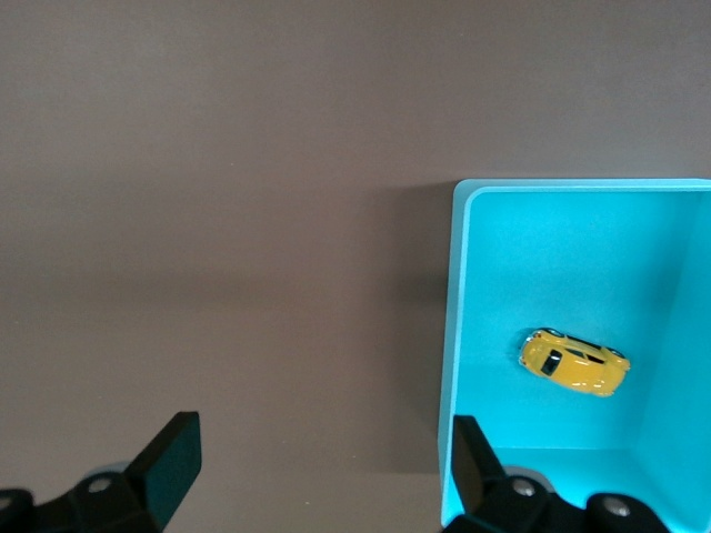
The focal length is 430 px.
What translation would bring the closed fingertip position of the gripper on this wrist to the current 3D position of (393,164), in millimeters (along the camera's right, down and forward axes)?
(42, -152, 218)

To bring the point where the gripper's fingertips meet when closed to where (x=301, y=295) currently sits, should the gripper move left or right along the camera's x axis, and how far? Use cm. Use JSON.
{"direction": "left", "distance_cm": 4.5}

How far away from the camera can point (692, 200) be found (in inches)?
15.04

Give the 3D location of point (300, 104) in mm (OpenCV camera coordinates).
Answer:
(-50, -140, 368)

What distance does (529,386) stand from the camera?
45.5 cm

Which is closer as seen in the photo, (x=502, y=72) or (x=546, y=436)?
(x=502, y=72)

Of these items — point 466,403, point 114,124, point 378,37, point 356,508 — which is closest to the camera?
point 378,37

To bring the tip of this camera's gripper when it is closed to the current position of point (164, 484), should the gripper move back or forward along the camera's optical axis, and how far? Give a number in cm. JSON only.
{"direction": "back", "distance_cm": 4.2}

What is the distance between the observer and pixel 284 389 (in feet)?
1.529

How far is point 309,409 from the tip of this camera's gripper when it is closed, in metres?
0.327

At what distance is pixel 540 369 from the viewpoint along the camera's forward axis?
41.8 centimetres

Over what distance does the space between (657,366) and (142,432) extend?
0.563 metres

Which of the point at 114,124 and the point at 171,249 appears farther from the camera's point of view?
the point at 171,249

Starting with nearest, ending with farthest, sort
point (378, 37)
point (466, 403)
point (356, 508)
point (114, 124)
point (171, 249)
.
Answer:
point (378, 37) → point (114, 124) → point (171, 249) → point (466, 403) → point (356, 508)

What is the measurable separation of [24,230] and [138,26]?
227 mm

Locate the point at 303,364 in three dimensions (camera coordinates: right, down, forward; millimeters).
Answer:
(-57, 102, 455)

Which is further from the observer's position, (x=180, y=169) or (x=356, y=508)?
(x=356, y=508)

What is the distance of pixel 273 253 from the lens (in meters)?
0.415

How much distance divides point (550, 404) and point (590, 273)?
0.498ft

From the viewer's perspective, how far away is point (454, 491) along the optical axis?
409mm

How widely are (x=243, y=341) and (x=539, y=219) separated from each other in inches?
12.42

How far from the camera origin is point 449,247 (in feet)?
1.331

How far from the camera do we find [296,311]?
1.425ft

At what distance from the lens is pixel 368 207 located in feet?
1.299

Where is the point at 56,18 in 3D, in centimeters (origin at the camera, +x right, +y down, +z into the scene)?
(-25.0, -20.7, 35.3)

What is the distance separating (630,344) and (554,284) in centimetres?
10.6

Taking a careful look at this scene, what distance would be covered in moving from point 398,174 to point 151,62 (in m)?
0.231
